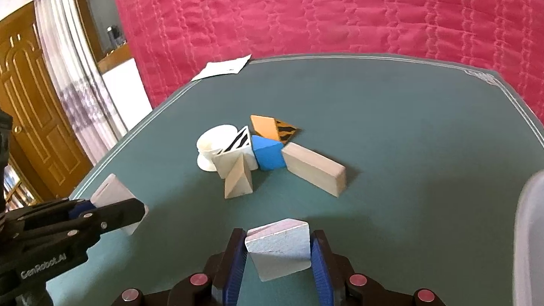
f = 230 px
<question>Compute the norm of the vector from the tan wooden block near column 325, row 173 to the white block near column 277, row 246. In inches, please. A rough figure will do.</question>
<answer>About 4 inches.</answer>
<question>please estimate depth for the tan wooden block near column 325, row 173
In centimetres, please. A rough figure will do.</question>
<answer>About 18 centimetres.</answer>
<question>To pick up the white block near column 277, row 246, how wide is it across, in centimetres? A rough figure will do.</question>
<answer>About 3 centimetres.</answer>
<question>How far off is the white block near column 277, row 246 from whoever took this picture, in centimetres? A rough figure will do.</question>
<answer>About 11 centimetres.</answer>
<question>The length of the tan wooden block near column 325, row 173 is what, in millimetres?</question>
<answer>About 63 millimetres.</answer>
